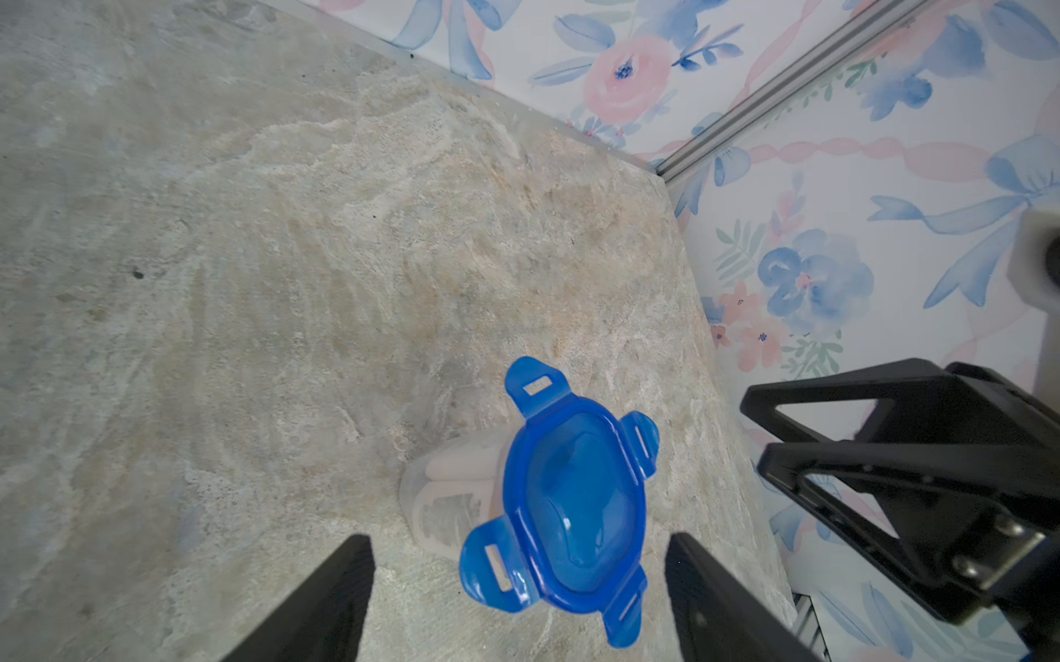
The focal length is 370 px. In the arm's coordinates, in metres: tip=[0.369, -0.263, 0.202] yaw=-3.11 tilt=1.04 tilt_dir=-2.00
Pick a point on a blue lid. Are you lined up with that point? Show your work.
Blue lid: pixel (565, 536)
Where the gripper would land if it went straight down: (344, 525)
Offset right in the picture: about 0.054 m
Offset up in the picture: about -0.002 m
Picture right, in the arm's axes = (cos(yaw), sin(yaw)) = (cos(-3.11), sin(-3.11)) = (-1.000, -0.032)
Picture up, in the arm's axes = (-sin(yaw), cos(yaw)) = (0.032, -1.000)
Move = offset right * picture right + offset up * picture up = 0.054 * (-1.000, -0.032) + (-0.002) * (0.032, -1.000) = (-0.054, 0.000) m
Goal = tip + move = (0.369, -0.263) + (-0.054, 0.000) = (0.315, -0.263) m
Distance to move = sqrt((-0.054)^2 + 0.000^2) = 0.054 m
Lined up (within 0.02 m)? 0.054 >= 0.02, so no
